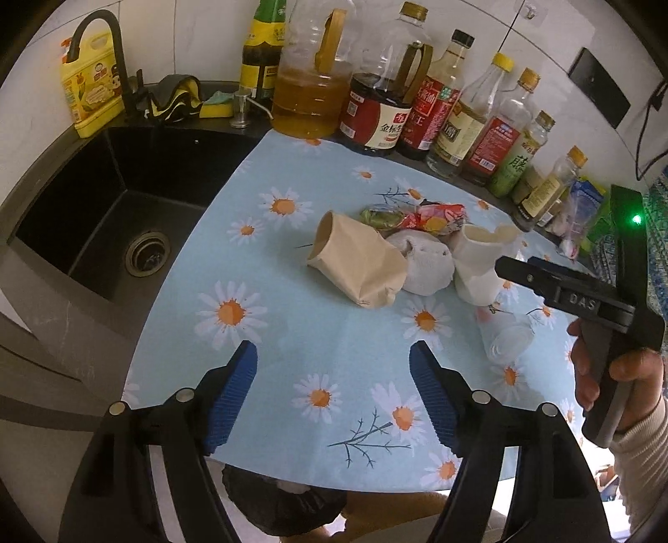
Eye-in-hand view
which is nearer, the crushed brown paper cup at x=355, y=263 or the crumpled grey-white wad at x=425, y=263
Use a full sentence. Weighing the crushed brown paper cup at x=355, y=263 against the crumpled grey-white wad at x=425, y=263 for camera distance, the nearer is the crushed brown paper cup.
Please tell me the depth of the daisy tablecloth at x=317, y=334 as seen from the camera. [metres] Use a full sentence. Along the camera's viewing axis, the daisy tablecloth at x=317, y=334 is 0.217m out.
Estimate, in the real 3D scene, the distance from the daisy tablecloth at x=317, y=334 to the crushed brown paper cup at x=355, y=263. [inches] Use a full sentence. The distance of the daisy tablecloth at x=317, y=334 from the crushed brown paper cup at x=355, y=263 is about 2.7in.
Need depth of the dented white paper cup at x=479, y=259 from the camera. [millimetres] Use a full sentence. The distance from the camera to the dented white paper cup at x=479, y=259 is 223mm.
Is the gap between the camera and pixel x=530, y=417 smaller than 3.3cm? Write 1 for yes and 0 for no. 0
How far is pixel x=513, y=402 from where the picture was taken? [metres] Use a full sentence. The camera sees pixel x=513, y=402 at a depth of 0.218m.
